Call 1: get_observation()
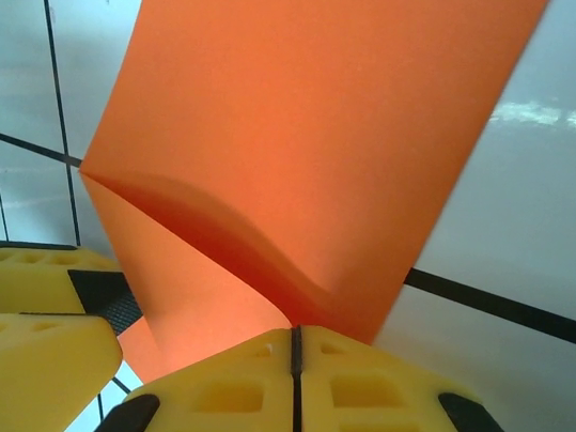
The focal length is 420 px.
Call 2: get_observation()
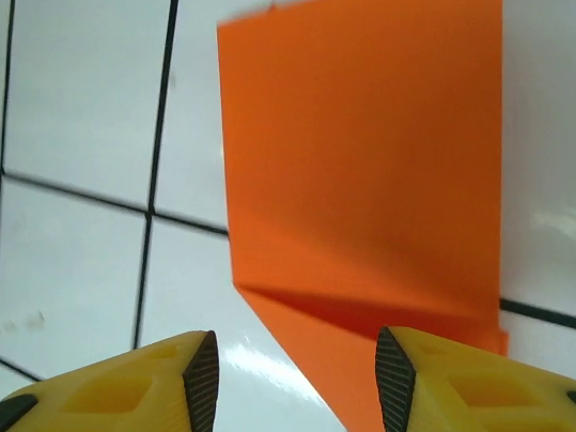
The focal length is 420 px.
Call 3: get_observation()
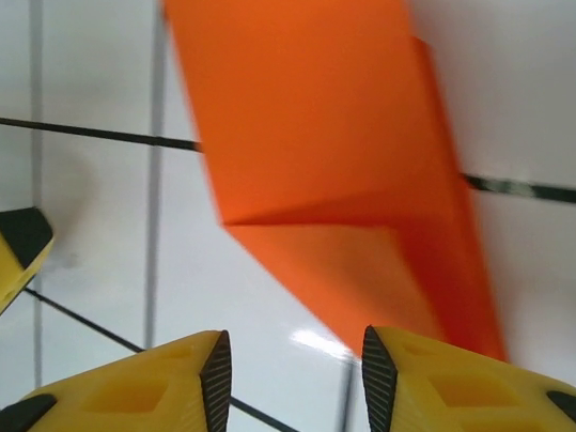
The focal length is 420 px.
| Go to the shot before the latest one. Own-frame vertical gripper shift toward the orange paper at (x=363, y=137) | Up |
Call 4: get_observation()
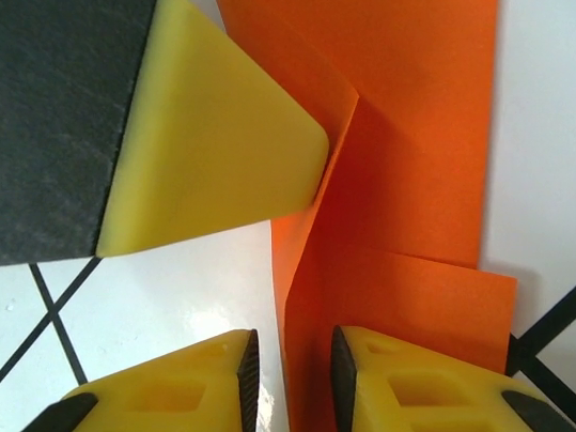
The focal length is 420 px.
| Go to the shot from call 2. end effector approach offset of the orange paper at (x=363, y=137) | 1.9 in |
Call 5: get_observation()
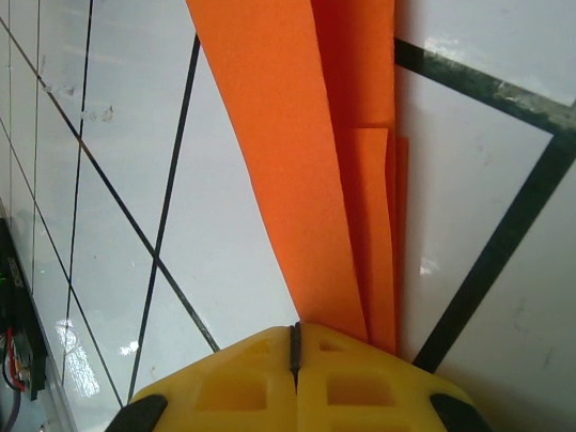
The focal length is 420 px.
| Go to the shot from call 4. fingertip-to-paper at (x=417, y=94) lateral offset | Right 1.1 in |
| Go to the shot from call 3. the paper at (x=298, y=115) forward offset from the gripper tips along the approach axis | 2.5 in |
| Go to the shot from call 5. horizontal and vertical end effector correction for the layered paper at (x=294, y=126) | Left 0.0 in / up 1.8 in |
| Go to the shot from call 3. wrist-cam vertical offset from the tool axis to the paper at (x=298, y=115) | Up 1.4 in |
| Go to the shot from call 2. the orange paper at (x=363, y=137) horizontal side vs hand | Right |
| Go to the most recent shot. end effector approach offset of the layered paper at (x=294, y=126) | 0.8 in |
